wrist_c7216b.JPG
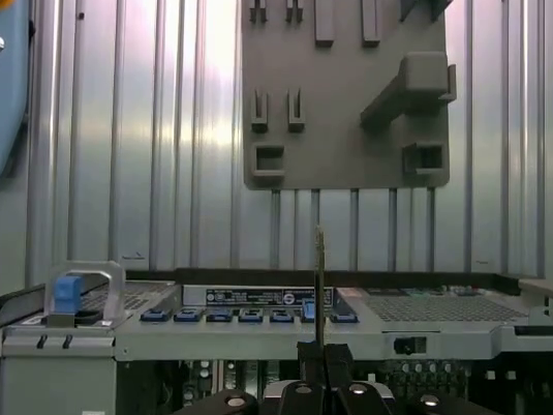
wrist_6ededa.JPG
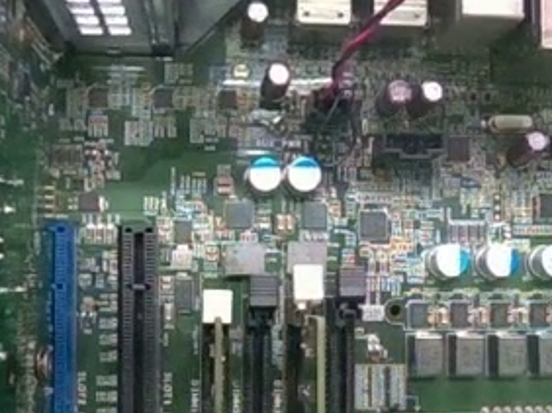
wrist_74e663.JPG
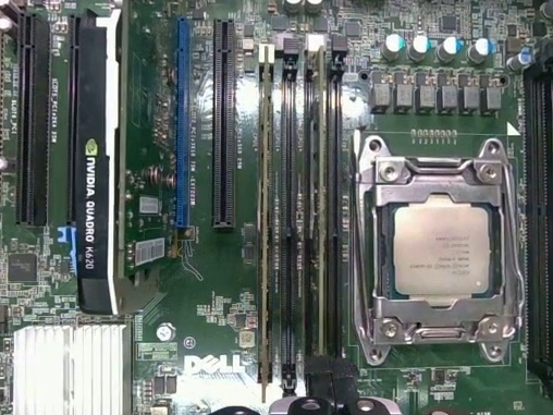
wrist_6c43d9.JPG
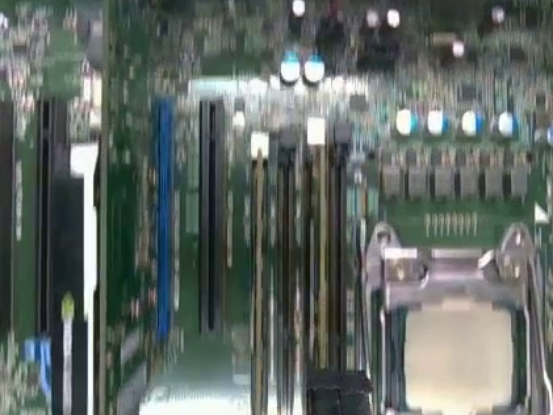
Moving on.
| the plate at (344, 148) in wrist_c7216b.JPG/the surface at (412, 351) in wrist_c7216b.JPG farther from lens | plate at (344, 148) in wrist_c7216b.JPG |
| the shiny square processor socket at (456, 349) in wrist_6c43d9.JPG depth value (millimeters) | 201 |
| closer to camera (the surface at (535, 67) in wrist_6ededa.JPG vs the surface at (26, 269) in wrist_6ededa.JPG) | surface at (26, 269) in wrist_6ededa.JPG |
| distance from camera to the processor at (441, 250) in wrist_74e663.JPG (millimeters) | 186 |
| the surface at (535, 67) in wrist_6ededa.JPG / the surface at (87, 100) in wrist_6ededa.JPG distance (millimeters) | 108 |
